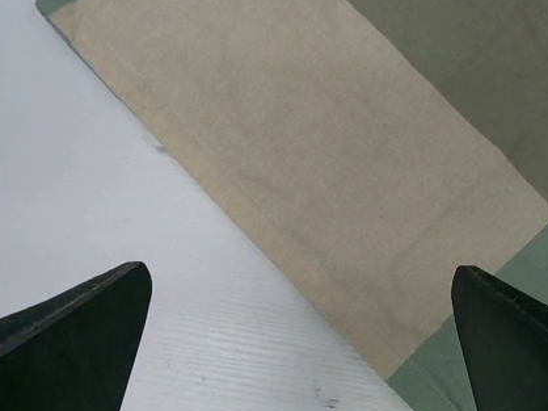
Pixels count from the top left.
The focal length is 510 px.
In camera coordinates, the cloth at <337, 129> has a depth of 12.9 inches.
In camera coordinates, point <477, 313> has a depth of 4.7 inches.
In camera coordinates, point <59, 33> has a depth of 13.6 inches.
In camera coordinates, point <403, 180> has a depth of 12.7 inches.
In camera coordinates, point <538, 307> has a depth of 3.9 inches.
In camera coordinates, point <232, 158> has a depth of 13.2 inches.
